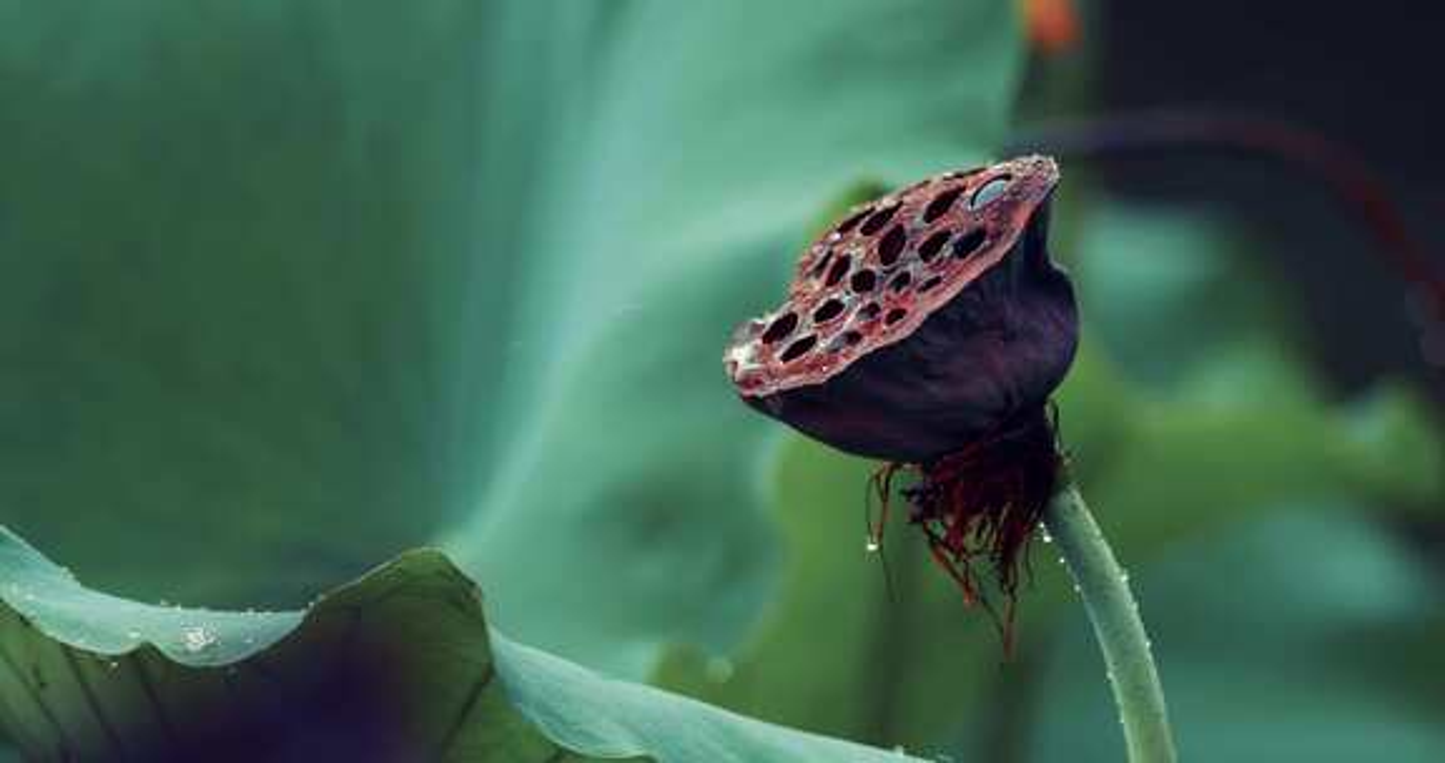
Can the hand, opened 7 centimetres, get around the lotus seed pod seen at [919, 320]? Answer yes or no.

No.

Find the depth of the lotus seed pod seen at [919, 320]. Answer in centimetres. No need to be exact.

100

